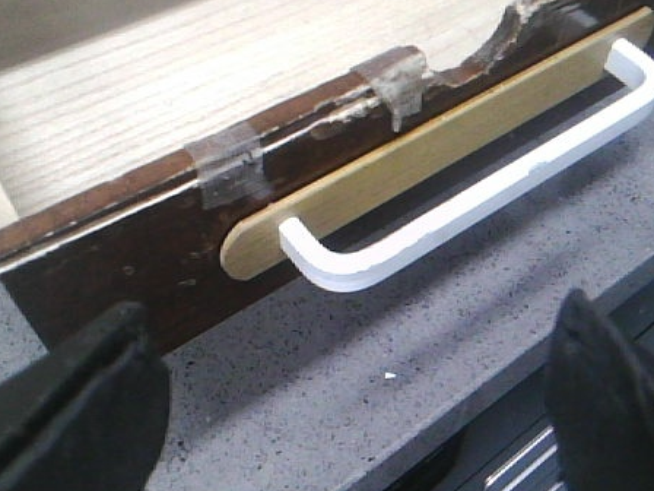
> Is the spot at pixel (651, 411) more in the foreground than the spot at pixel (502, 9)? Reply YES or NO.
YES
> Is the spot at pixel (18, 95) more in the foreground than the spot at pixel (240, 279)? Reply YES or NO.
NO
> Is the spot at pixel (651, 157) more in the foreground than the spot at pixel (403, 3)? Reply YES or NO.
NO
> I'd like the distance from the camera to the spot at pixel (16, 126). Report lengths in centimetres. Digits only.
30.4
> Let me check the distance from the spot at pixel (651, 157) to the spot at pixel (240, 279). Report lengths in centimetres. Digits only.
30.7
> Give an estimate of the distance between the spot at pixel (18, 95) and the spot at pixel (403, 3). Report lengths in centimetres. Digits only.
18.0
